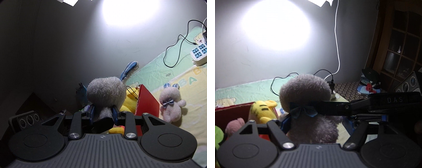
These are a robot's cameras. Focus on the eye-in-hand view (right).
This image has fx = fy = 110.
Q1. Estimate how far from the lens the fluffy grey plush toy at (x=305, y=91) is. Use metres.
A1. 0.132m

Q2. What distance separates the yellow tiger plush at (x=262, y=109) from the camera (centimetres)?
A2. 20.4cm

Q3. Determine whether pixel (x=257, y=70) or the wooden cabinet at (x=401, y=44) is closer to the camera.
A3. Pixel (x=257, y=70)

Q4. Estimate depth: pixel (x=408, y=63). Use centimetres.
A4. 100.8cm

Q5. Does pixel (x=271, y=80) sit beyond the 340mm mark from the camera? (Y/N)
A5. Y

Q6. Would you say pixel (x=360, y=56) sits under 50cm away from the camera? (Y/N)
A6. N

